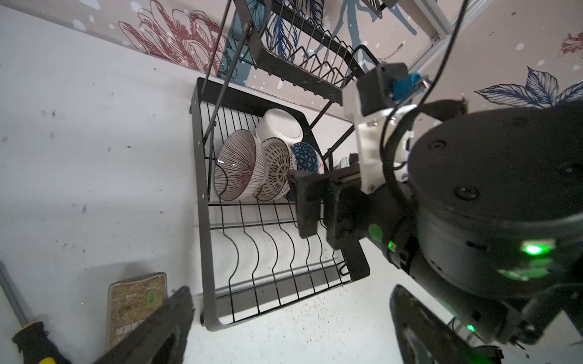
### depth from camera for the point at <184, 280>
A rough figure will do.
28 cm.

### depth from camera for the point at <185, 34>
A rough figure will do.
50 cm.

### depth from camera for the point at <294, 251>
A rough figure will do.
39 cm.

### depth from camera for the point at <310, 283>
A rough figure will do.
38 cm.

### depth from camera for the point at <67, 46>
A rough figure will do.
37 cm.

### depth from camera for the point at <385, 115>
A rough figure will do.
16 cm.

